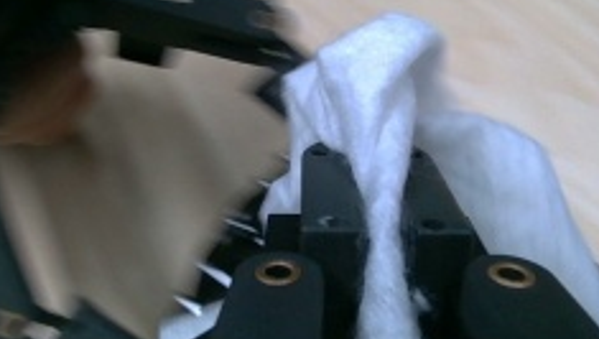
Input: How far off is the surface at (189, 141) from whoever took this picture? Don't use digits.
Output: twenty centimetres
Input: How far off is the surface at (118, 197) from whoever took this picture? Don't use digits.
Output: nineteen centimetres
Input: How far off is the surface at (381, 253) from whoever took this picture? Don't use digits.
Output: eight centimetres
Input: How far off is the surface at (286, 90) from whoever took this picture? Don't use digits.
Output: thirteen centimetres
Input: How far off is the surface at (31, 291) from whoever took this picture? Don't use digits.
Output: eleven centimetres
